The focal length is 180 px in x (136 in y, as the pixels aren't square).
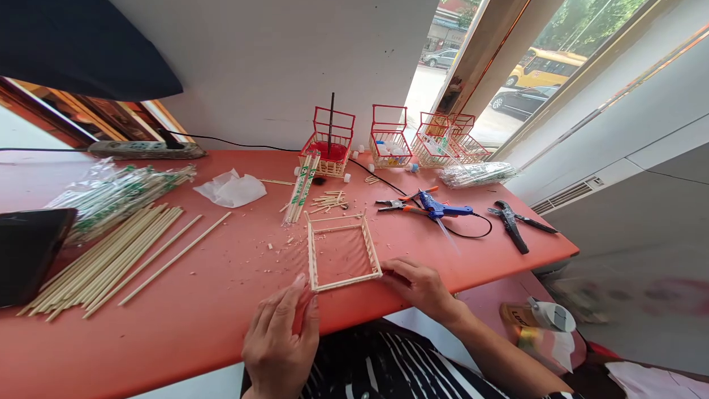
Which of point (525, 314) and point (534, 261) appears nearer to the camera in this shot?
point (534, 261)

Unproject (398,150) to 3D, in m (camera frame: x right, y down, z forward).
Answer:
(0.124, -0.181, 0.492)

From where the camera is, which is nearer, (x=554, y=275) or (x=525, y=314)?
(x=525, y=314)

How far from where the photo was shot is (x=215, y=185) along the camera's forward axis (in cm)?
44.3

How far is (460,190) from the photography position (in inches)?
19.45

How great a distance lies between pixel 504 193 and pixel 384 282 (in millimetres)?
512

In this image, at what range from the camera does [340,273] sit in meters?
0.310

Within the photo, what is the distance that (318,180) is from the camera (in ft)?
1.595

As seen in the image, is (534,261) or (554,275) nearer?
(534,261)

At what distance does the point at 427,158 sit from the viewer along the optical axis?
51.2 cm

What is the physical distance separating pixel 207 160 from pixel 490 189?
31.62 inches

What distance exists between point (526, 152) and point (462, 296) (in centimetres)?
104.2

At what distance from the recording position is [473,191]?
0.493 m

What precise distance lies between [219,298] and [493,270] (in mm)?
464

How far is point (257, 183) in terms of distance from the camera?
0.430m

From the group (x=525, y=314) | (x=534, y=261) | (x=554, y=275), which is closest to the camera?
(x=534, y=261)

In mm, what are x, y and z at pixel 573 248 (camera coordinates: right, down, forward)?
(538, 161, 359)

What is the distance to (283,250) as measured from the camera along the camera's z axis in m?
0.341

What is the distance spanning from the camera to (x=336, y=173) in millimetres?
466

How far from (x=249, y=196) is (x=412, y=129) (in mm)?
561

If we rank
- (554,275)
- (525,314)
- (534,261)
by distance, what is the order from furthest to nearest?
(554,275) → (525,314) → (534,261)

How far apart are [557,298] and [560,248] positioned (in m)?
0.706

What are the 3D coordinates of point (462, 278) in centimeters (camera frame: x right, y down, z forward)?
(20.1, 19.7, 30.6)
